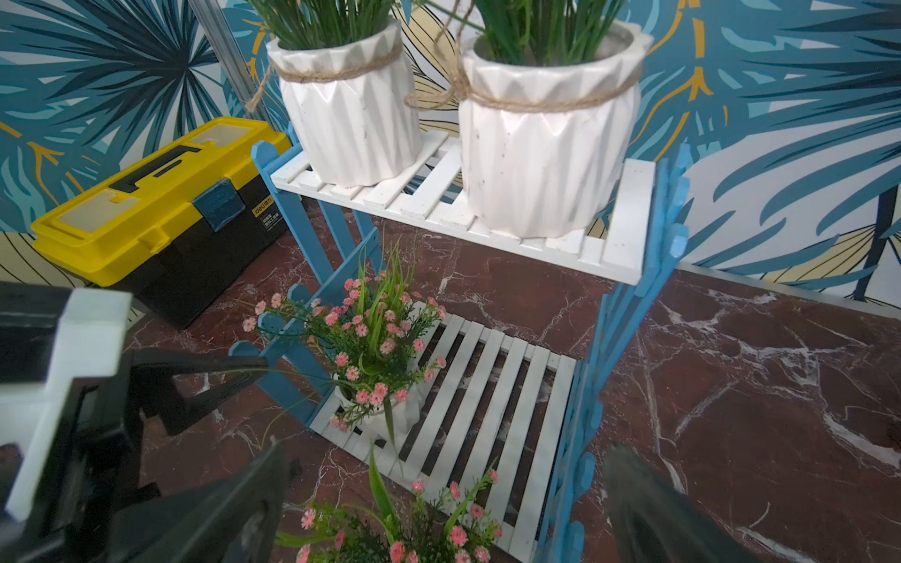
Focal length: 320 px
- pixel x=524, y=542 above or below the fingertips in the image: below
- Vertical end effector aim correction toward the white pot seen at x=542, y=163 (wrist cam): up
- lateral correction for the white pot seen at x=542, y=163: right
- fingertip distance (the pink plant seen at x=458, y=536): 150mm
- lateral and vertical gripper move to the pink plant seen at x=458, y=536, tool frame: right 8mm, down 141mm
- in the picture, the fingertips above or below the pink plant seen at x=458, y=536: above
